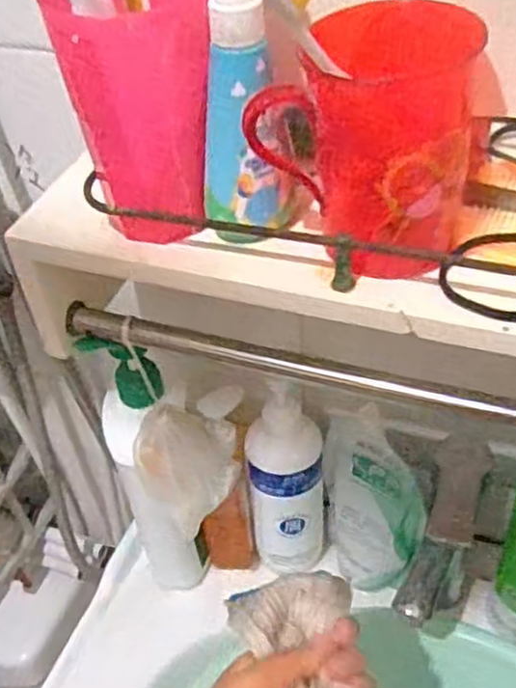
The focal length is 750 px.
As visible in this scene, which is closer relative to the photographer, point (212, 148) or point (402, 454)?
point (212, 148)

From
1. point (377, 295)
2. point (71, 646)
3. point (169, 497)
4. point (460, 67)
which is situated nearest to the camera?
point (460, 67)

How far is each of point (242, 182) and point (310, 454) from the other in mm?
262

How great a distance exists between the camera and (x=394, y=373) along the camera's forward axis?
23.26 inches

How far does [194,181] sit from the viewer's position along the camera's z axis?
16.83 inches

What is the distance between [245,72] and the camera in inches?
15.19

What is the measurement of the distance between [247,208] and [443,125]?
0.377 feet

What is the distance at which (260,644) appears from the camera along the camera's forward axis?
1.298 ft

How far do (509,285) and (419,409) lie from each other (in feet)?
0.57

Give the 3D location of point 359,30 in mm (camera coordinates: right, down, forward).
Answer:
(46, -140, 357)

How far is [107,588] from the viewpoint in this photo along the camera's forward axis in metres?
0.70

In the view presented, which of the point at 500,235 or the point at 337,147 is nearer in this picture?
the point at 337,147

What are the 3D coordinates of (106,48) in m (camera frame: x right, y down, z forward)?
(-0.071, -0.138, 0.376)

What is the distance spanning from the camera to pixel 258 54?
0.38m

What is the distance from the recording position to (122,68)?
0.38 meters

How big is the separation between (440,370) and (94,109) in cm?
31.6

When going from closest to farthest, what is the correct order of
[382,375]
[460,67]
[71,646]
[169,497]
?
1. [460,67]
2. [169,497]
3. [382,375]
4. [71,646]

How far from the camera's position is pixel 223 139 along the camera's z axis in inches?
16.18

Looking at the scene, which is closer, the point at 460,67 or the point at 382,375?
the point at 460,67

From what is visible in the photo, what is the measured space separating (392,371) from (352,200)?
23.4 cm

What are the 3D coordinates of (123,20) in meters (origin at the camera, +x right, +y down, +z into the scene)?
(-0.062, -0.148, 0.370)

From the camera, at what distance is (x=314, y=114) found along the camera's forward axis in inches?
14.59

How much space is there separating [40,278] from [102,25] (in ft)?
0.57
